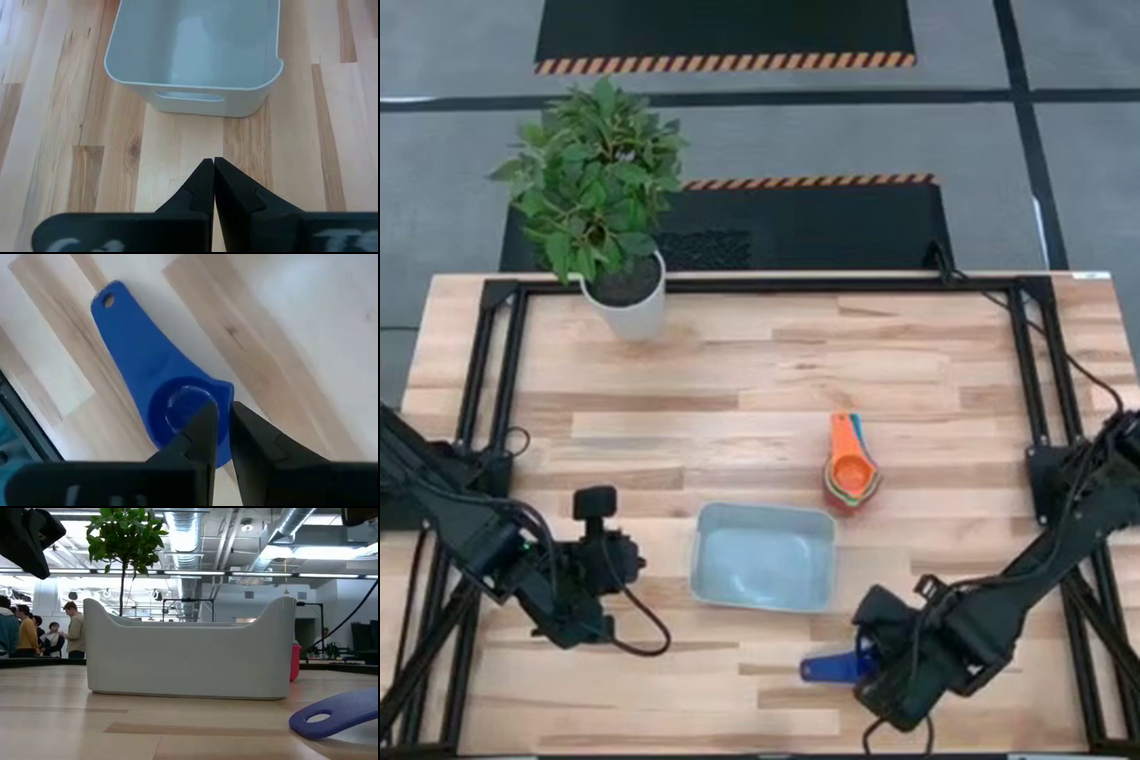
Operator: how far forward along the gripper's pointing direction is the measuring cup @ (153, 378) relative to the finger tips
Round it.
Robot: 4 centimetres
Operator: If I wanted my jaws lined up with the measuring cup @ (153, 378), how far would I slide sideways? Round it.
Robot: Left: 4 centimetres
